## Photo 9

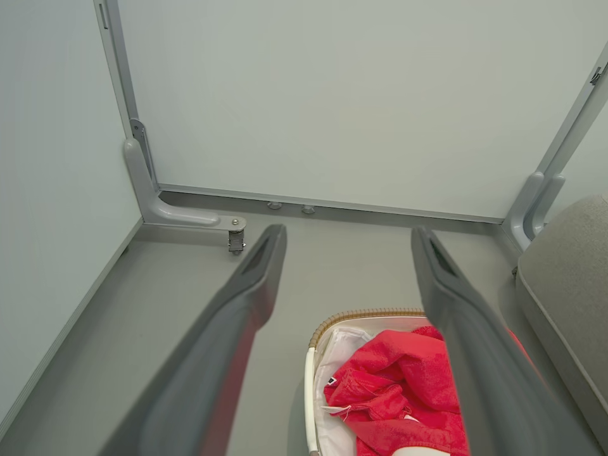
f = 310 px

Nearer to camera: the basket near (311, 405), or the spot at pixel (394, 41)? the basket near (311, 405)
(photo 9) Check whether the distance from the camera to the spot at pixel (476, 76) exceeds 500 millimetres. yes
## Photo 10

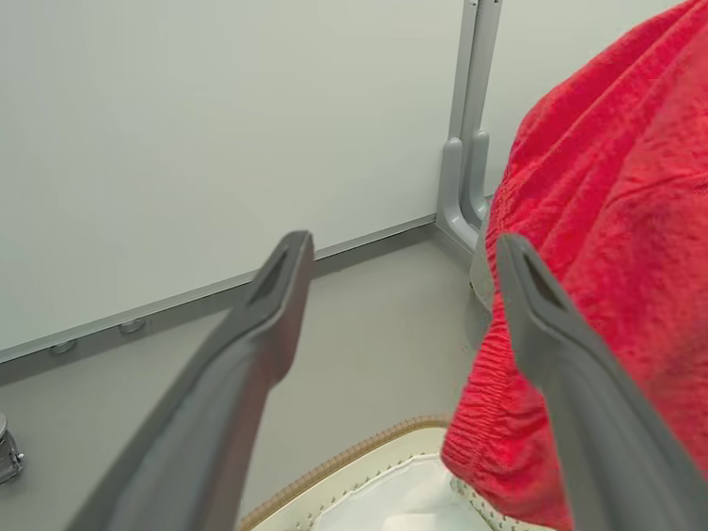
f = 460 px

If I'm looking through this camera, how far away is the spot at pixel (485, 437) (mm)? about 189 millimetres
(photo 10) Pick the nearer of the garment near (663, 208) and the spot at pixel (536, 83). the garment near (663, 208)
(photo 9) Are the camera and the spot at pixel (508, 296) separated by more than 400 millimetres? yes
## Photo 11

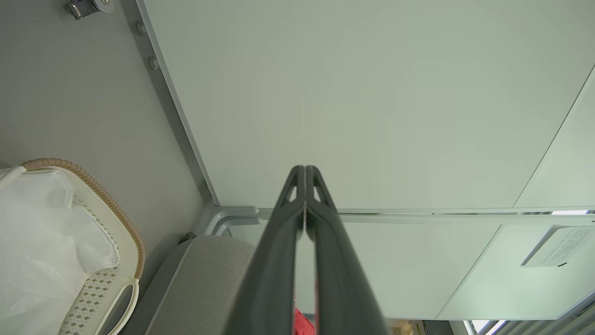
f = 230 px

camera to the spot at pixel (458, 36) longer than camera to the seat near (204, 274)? no
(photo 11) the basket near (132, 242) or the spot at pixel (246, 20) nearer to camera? the basket near (132, 242)
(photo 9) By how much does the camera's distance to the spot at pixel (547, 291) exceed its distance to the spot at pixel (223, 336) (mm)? about 459 millimetres
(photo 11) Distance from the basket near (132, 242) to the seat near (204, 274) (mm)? about 257 millimetres
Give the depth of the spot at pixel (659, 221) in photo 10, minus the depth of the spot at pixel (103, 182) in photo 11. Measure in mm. -380 millimetres
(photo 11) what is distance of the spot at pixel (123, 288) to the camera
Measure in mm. about 453 millimetres
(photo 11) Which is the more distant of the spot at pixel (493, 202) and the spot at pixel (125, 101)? the spot at pixel (493, 202)
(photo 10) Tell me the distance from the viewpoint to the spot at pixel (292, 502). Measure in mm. about 445 millimetres
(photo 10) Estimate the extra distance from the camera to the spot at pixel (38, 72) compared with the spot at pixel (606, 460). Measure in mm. about 453 millimetres
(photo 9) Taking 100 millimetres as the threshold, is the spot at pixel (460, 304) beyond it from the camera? no
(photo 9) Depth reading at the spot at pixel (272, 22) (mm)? about 614 millimetres
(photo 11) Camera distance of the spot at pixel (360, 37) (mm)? about 538 millimetres
